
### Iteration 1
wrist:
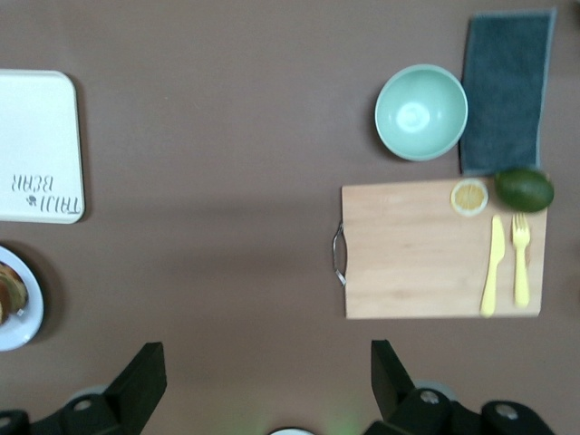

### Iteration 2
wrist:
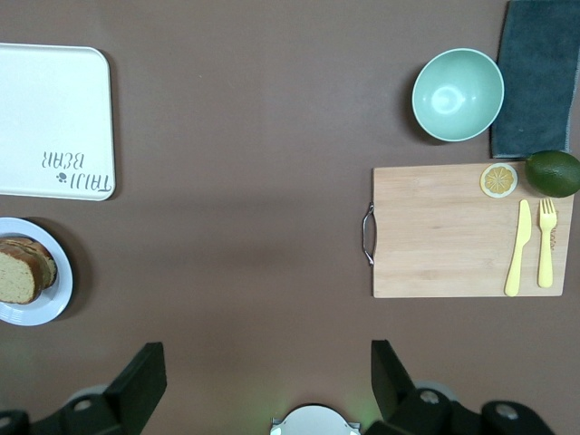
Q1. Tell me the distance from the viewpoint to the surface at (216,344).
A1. 69.8 centimetres.

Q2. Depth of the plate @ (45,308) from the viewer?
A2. 68.5 centimetres.

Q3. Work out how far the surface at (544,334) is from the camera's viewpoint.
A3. 63.8 centimetres.

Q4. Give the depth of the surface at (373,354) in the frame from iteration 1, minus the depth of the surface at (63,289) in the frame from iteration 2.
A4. -52.8 centimetres.

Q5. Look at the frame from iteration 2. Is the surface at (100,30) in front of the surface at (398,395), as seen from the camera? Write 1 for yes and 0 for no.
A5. 0

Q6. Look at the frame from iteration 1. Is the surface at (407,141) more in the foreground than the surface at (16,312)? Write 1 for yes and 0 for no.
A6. 1

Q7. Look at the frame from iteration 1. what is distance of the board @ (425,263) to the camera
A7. 59.8 centimetres.

